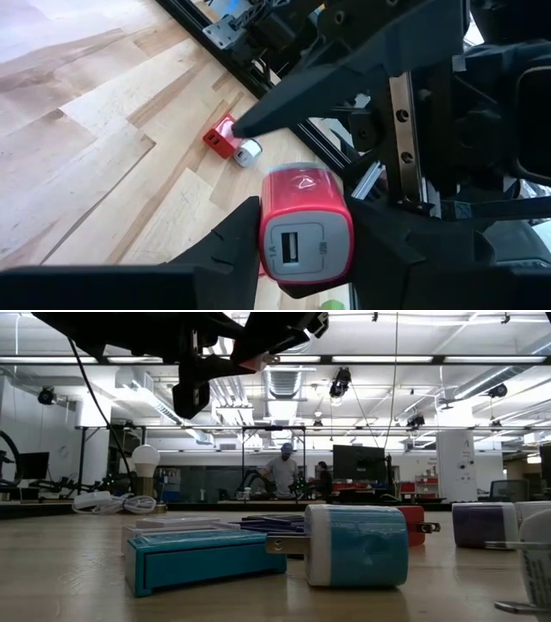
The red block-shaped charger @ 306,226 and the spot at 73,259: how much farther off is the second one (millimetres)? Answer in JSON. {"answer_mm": 129}
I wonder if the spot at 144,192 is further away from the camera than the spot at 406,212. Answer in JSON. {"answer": true}
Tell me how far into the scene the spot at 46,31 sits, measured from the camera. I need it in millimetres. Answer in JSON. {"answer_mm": 302}
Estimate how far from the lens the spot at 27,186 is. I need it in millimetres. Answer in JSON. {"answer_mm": 214}
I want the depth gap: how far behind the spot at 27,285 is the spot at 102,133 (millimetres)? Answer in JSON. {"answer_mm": 250}
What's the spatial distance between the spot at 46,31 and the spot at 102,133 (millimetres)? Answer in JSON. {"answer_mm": 136}
